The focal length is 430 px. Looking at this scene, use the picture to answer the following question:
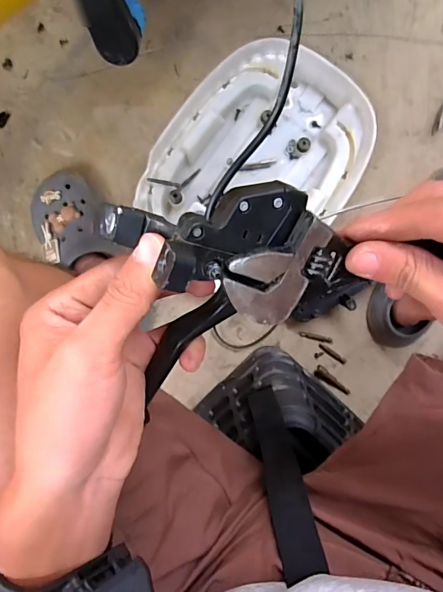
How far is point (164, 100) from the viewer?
66.5 centimetres

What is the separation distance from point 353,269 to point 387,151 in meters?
0.543

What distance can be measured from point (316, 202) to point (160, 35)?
0.352m

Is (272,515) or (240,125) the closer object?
(272,515)

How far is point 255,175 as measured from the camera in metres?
0.651

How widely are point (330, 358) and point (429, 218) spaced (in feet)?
1.660

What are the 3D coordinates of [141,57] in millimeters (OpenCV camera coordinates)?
(-122, -365, 656)

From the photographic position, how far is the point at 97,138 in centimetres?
66.5

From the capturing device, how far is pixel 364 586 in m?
0.248

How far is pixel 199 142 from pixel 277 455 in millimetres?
448

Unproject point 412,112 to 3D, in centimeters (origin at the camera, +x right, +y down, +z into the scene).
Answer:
(29.0, -27.9, 65.2)

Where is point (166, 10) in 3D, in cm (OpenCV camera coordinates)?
(-8.4, -43.5, 65.5)

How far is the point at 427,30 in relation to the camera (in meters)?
0.654

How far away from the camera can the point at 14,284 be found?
0.244m

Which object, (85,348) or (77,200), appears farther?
(77,200)

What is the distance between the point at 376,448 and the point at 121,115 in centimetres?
58.4

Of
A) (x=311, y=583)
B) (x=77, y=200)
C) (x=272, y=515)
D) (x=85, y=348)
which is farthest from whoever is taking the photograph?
(x=77, y=200)

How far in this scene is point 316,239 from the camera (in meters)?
0.192

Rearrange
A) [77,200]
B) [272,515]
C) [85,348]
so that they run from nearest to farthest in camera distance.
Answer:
1. [85,348]
2. [272,515]
3. [77,200]

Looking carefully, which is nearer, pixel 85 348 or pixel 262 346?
pixel 85 348

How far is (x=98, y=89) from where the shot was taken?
2.171ft

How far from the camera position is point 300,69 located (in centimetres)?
63.8

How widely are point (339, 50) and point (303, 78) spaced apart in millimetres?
78
